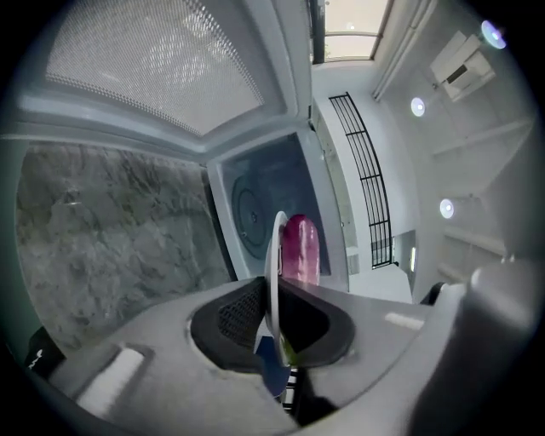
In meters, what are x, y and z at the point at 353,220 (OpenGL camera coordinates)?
(2.597, -0.083, -3.624)

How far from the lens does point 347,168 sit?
3.479 metres

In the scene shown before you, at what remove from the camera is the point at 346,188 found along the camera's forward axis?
143.76 inches

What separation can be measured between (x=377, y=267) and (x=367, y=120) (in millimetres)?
5105

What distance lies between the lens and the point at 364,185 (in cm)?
344.4

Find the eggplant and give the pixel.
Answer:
[300,248]

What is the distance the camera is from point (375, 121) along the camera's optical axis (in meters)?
3.041

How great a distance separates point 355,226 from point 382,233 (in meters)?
1.086

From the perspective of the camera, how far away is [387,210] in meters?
3.315

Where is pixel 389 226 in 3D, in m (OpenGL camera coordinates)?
(3.908, -0.284, -3.346)

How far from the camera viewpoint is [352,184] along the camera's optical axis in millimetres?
3501

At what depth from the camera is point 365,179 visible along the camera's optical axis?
11.208 feet

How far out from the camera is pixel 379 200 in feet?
11.059

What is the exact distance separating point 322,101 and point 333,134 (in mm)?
1332
